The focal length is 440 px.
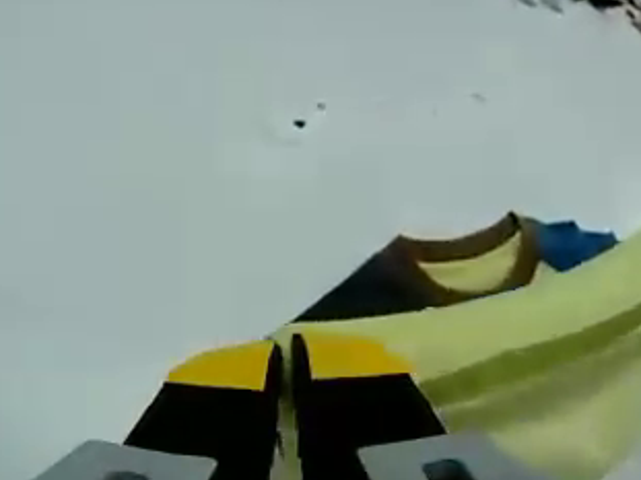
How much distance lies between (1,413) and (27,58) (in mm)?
376

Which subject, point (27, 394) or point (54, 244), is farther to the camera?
point (54, 244)

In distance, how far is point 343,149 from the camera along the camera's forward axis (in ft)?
1.202

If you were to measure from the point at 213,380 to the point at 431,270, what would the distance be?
0.758ft

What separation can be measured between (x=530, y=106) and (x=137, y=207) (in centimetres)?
45.7

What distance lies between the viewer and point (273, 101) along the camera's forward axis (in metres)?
0.390

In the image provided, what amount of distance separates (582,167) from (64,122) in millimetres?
527

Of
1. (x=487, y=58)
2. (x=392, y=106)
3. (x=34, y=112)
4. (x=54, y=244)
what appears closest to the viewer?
(x=54, y=244)

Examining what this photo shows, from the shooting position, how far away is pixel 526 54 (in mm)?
577

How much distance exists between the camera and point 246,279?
276mm

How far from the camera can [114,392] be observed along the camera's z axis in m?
0.213

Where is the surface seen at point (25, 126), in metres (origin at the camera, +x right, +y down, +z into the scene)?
(-0.257, -0.089, 0.310)

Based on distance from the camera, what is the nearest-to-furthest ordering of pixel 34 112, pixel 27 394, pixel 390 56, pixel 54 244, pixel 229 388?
pixel 229 388 < pixel 27 394 < pixel 54 244 < pixel 34 112 < pixel 390 56

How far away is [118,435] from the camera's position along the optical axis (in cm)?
20.0

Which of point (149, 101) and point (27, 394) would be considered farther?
point (149, 101)

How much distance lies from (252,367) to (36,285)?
8.34 inches

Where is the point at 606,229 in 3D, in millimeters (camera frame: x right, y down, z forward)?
(285, 7, 369)

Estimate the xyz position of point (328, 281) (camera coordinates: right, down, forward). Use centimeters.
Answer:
(0.6, 2.7, 28.7)

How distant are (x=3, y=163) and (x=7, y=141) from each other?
0.029 metres

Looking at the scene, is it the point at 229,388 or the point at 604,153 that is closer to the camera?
the point at 229,388

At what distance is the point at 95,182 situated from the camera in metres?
0.295

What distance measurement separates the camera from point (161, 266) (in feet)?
0.877

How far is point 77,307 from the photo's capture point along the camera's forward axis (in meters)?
0.236
